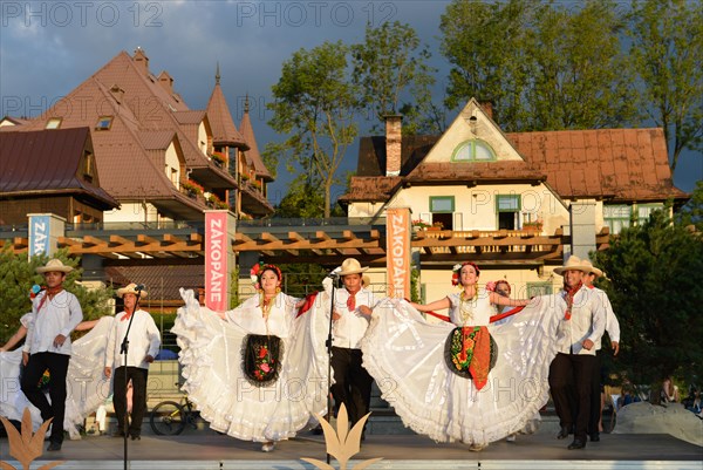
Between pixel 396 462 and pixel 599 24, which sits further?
pixel 599 24

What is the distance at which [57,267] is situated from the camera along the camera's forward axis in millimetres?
11609

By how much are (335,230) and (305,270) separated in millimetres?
10593

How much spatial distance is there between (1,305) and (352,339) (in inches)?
392

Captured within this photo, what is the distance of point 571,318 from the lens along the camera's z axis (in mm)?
11531

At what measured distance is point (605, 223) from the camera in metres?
42.7

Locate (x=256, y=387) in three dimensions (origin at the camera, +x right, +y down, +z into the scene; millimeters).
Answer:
(-958, 1528, 11508)

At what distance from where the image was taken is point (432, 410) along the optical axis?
1099cm

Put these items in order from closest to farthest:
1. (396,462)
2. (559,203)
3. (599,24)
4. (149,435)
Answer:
(396,462) → (149,435) → (559,203) → (599,24)

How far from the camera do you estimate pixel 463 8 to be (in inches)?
2119

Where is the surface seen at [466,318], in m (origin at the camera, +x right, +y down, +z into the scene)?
(1.14, 0.82, 11.34)

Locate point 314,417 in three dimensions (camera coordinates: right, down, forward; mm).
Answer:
(-364, 1804, 11320)

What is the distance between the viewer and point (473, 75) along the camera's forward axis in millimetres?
52906

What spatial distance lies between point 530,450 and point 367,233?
23.1m

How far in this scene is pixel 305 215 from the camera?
53000 millimetres

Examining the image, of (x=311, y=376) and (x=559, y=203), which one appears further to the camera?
(x=559, y=203)

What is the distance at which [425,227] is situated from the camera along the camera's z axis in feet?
124

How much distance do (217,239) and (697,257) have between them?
17717mm

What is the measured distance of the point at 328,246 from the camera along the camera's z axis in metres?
33.0

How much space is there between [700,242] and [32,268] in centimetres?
1139

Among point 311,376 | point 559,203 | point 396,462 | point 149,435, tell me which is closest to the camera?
point 396,462

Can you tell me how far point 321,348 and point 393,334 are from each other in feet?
2.40
